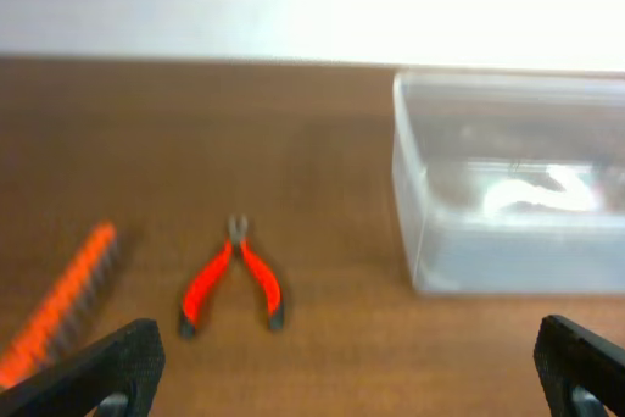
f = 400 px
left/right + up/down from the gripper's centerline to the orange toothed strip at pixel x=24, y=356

left 7.5 inches; down 4.4 inches

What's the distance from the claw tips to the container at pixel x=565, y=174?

16.0 inches

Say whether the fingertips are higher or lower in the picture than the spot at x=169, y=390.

higher

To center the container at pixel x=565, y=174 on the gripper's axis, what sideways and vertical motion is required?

right 9.1 inches; down 3.6 inches

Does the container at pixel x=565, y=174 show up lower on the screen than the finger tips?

no

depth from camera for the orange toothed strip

9.0 inches

